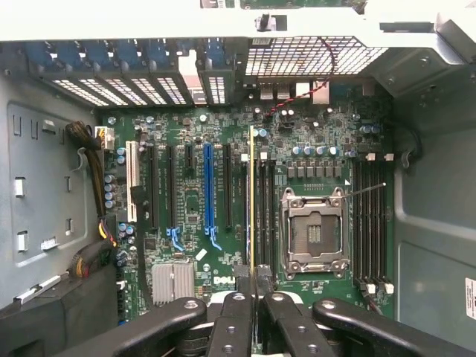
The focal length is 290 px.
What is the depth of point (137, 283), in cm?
32.7
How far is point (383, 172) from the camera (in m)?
0.329
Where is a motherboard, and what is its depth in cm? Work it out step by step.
Pixel: (216, 190)
Endpoints: (105, 204), (392, 200)
Span in pixels = sqrt((392 - 105)^2 + (204 - 200)^2) = 287 px
True span: about 31.9 cm
Depth = focal length * true span / span in pixels = 290 * 31.9 / 287 = 32.2 cm
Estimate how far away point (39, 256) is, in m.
0.222
